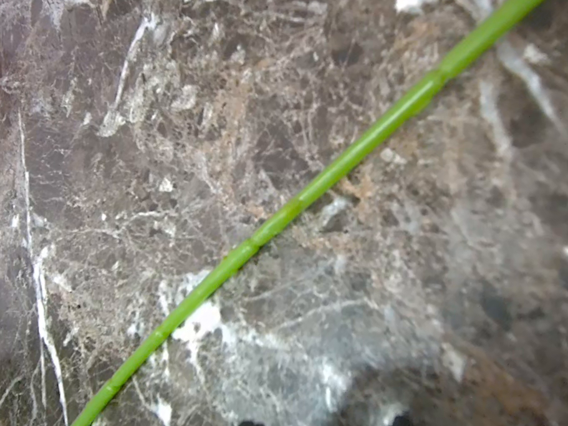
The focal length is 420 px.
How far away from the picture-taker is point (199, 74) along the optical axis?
159 millimetres

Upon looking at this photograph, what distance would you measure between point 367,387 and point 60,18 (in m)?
0.242

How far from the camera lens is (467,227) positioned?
0.092 m

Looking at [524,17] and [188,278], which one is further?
[188,278]

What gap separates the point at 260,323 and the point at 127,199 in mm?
85

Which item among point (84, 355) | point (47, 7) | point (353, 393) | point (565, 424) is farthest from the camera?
point (47, 7)

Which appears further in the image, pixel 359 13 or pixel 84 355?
pixel 84 355

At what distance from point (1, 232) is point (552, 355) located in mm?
282

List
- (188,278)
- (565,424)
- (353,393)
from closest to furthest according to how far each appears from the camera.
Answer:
(565,424), (353,393), (188,278)

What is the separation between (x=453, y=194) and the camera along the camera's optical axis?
9.5cm

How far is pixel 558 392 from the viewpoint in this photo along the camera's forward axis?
7.8 centimetres

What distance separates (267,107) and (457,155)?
0.064 m

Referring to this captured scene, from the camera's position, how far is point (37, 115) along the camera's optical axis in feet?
0.806

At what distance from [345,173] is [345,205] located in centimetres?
1.0

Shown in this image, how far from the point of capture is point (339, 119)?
117 mm

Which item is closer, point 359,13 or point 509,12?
point 509,12

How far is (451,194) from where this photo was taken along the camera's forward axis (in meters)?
0.095

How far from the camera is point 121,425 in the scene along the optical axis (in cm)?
16.7

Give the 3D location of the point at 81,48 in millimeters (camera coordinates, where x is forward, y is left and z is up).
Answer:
(221, 101, 78)

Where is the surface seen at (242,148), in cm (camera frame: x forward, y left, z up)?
(14.1, 1.3, 2.0)

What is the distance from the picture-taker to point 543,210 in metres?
0.083

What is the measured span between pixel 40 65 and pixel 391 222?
0.768 ft

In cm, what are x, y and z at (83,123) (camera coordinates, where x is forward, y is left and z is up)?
(21.1, 9.6, 4.1)
